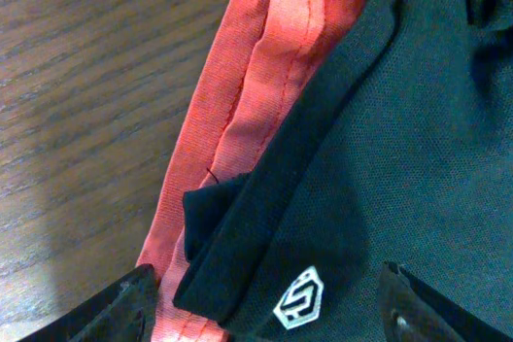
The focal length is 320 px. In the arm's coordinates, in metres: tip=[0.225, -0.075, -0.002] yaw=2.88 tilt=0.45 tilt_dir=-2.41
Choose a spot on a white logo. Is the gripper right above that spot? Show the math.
White logo: at (302, 298)
Where the gripper would land: (264, 288)
Offset right in the image ≈ 0.013 m
Offset up in the image ≈ -0.005 m
Image right, in the arm's axes = (cos(yaw), sin(yaw)) = (cos(2.88), sin(2.88)) = (-0.966, 0.259)
Image up, in the arm's axes = (-sin(yaw), cos(yaw)) = (-0.259, -0.966)
Move = offset right × image right + offset up × image up = 0.013 × (-0.966, 0.259) + (-0.005) × (-0.259, -0.966) = (-0.011, 0.008) m
Target = tip + move = (0.225, -0.075) + (-0.011, 0.008) = (0.214, -0.067) m
Distance to move = √((-0.011)² + 0.008²) = 0.014 m
Lined up (within 0.02 m)? 0.014 < 0.02, so yes
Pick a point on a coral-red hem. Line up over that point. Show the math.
Coral-red hem: at (240, 127)
Where the gripper would land: (264, 288)
Offset right in the image ≈ -0.007 m
Offset up in the image ≈ 0.049 m
Image right, in the arm's axes = (cos(yaw), sin(yaw)) = (cos(2.88), sin(2.88)) = (-0.966, 0.259)
Image up, in the arm's axes = (-sin(yaw), cos(yaw)) = (-0.259, -0.966)
Move = offset right × image right + offset up × image up = -0.007 × (-0.966, 0.259) + 0.049 × (-0.259, -0.966) = (-0.006, -0.049) m
Target = tip + move = (0.225, -0.075) + (-0.006, -0.049) = (0.219, -0.124) m
Distance to move = √((-0.006)² + (-0.049)²) = 0.049 m
Lined up already (within 0.02 m)? 0.049 ≥ 0.02, so no
